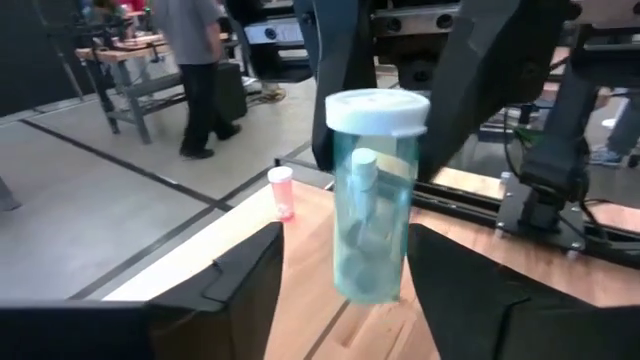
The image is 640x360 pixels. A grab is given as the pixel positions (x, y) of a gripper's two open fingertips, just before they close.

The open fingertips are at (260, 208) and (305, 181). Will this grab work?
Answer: Yes

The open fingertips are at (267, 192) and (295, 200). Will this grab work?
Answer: Yes

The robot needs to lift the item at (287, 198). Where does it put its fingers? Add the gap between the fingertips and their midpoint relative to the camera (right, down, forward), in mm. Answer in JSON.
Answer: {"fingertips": [[264, 197], [302, 190]], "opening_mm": 46, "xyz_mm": [-45, 13, 388]}

